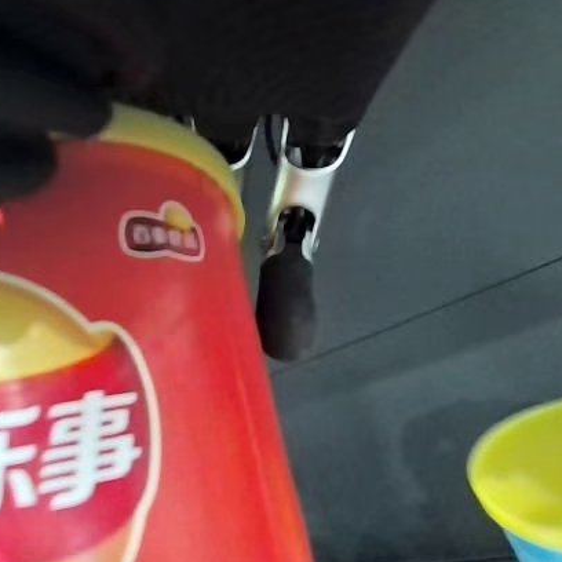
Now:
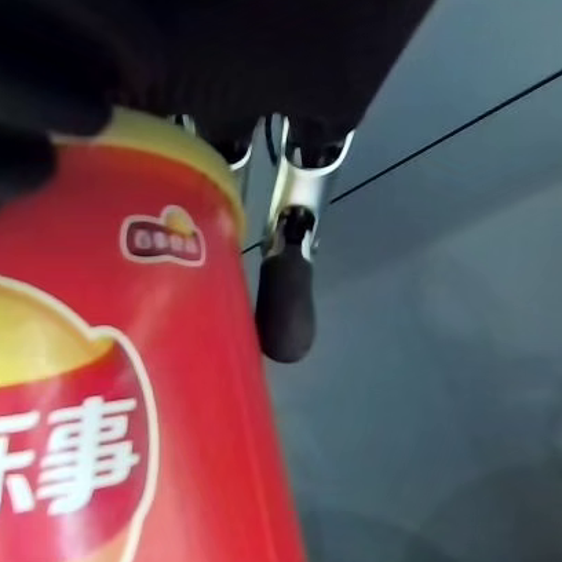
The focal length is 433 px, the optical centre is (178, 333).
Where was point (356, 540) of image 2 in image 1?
[354, 535]
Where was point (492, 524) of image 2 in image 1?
[436, 524]
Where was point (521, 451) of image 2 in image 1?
[449, 486]
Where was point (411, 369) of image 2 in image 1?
[379, 440]
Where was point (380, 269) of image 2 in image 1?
[353, 382]
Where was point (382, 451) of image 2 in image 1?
[365, 485]
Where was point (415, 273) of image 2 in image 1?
[375, 386]
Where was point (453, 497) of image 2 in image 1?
[412, 511]
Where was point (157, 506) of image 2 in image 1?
moved
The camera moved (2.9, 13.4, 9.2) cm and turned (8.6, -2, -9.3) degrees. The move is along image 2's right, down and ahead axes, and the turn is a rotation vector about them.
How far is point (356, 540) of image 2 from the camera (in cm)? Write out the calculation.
In image 1: (354, 535)
Lens distortion: small
Corrected for the turn = (354, 535) rotated by (-8.6, 2, 9.3) degrees = (345, 656)
Parallax in y = 656 − 540 = 116 px
Pixels from centre = 656 − 333 = 323 px
Depth = (focal length × move down − pixels from centre × move ahead) ÷ parallax = (433 × 13.4 − 323 × 9.2) ÷ 116 = (5802.2 − 2971.6) ÷ 116 = 2830.6 ÷ 116 = 24.4 cm
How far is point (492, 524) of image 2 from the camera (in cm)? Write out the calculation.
In image 1: (436, 524)
Lens distortion: small
Corrected for the turn = (436, 524) rotated by (-8.6, 2, 9.3) degrees = (438, 660)
Parallax in y = 660 − 524 = 136 px
Pixels from centre = 660 − 333 = 327 px
Depth = (focal length × move down − pixels from centre × move ahead) ÷ parallax = (433 × 13.4 − 327 × 9.2) ÷ 136 = (5802.2 − 3008.4) ÷ 136 = 2793.8 ÷ 136 = 20.5 cm
